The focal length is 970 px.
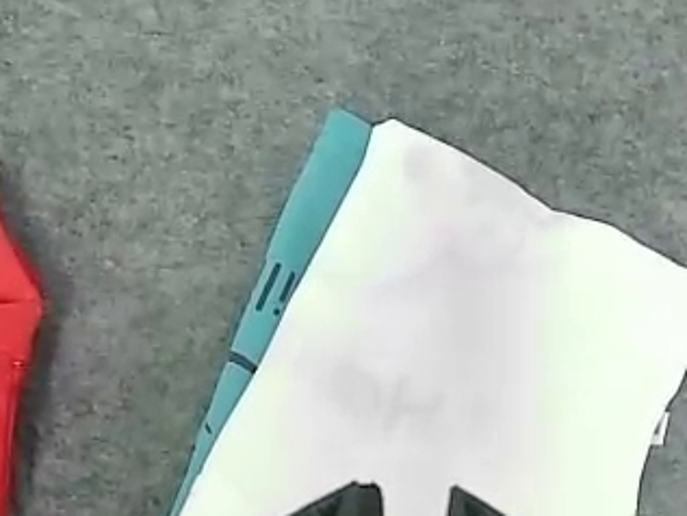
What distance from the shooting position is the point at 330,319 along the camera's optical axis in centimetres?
31.9

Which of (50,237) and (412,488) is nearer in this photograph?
(412,488)

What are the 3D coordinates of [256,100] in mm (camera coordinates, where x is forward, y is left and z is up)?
(389, 33, 60)

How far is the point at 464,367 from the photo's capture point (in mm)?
320

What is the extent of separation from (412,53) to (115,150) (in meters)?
0.13

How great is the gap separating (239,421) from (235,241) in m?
0.08

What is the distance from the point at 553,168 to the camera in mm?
404

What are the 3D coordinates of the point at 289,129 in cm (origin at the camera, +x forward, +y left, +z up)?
(38.7, 2.0, 4.9)

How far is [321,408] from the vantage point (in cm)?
31.0

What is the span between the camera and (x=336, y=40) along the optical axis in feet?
1.33

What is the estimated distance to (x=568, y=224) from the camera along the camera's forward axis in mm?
342

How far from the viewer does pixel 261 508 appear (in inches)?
11.63

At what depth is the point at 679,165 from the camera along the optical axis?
41.8cm

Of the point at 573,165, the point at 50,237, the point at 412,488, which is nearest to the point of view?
the point at 412,488

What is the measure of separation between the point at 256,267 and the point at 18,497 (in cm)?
11.1

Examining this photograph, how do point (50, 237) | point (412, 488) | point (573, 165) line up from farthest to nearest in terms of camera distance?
point (573, 165) > point (50, 237) > point (412, 488)

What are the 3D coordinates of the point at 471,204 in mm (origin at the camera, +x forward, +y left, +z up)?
(337, -44, 18)

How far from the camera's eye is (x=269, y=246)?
14.43 inches

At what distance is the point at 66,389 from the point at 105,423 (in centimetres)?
1.7

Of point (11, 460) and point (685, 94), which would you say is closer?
point (11, 460)

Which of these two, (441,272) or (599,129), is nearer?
(441,272)

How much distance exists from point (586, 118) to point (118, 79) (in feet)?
0.62

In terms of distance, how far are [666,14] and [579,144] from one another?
87 millimetres
